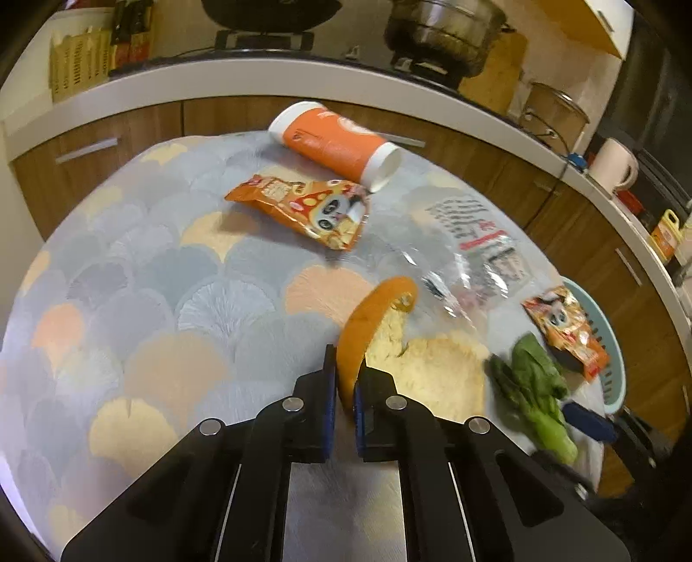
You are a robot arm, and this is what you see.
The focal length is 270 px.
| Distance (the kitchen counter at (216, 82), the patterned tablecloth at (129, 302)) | 0.283 m |
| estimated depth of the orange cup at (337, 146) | 0.213 m |
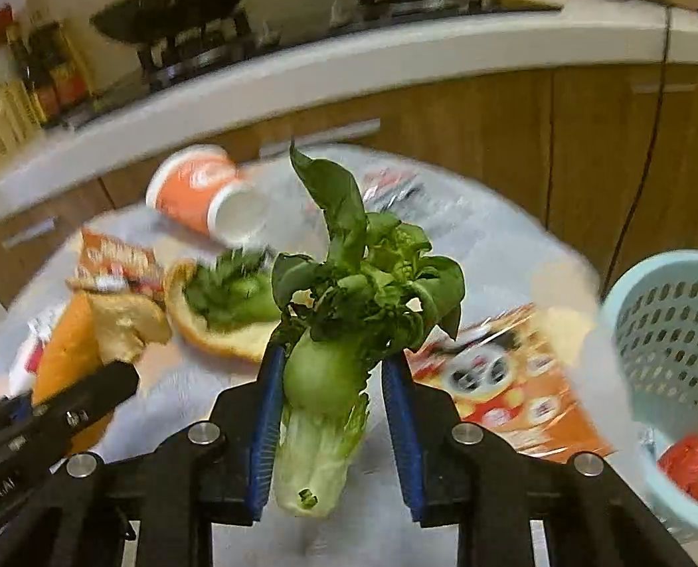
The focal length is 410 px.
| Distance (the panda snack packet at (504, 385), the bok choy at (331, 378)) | 0.128 m |
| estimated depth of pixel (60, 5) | 0.674 m |
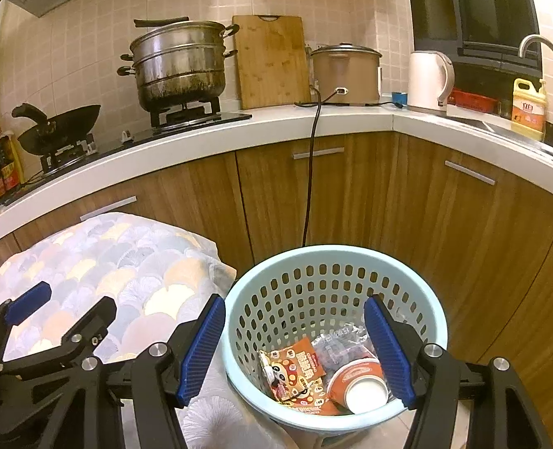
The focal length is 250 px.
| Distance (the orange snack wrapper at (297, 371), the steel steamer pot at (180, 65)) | 0.740 m |
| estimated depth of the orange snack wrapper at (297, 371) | 0.322 m |
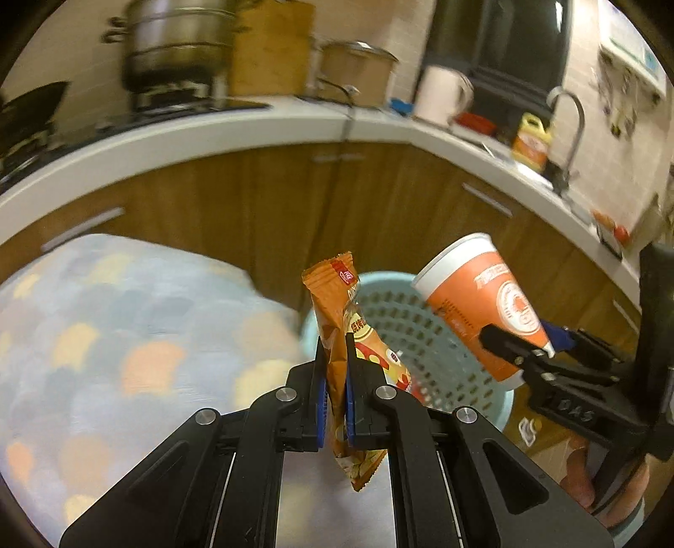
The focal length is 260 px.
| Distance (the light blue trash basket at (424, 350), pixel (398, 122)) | 0.550 m |
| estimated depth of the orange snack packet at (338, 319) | 0.099 m |
